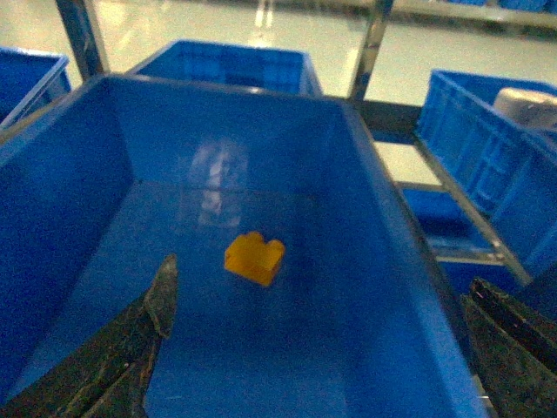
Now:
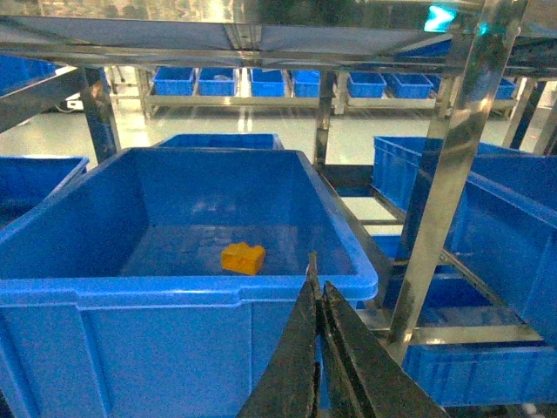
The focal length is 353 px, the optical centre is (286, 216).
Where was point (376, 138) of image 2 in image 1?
[435, 74]
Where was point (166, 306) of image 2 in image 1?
out of view
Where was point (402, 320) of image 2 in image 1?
hidden
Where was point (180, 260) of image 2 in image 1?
[170, 246]
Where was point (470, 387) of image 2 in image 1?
hidden
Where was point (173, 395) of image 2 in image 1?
out of view
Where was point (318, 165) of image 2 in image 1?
[355, 100]
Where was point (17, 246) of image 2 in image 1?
out of view
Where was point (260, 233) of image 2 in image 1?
[279, 208]
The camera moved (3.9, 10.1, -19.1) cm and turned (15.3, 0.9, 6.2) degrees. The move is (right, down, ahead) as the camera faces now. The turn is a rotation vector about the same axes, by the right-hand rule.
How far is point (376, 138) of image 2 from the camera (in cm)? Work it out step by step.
Match in image 1: (435, 74)
Lens distortion: small
With the camera's turn undone = (435, 74) rotated by (-15.3, -0.9, -6.2) degrees = (408, 162)
Parallax in x = 408 - 376 = 32 px
Pixels from centre = 408 - 286 = 122 px
Depth = (focal length * move right - pixels from centre * move ahead) / parallax = (353 * 3.9 - 122 * (-19.1)) / 32 = (1376.7 - (-2330.2)) / 32 = 3706.9 / 32 = 115.8 cm
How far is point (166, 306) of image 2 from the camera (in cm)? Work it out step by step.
Match in image 1: out of view, so can't triangulate
Depth ≈ 26.8 cm
